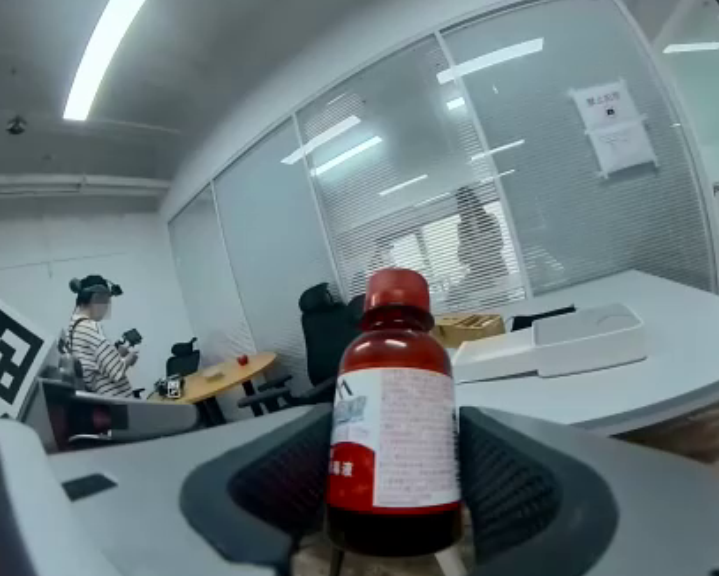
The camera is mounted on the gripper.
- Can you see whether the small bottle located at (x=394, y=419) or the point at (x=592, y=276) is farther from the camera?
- It would be the point at (x=592, y=276).
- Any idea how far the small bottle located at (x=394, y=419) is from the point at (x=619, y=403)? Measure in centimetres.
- Around 52.6 cm, point to point.
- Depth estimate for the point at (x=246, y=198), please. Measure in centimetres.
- The depth is 200.4 cm.
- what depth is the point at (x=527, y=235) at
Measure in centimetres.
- 114.0 cm.
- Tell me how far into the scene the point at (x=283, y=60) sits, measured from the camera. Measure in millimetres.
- 1653 mm, roughly.
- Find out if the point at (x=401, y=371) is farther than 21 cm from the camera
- No
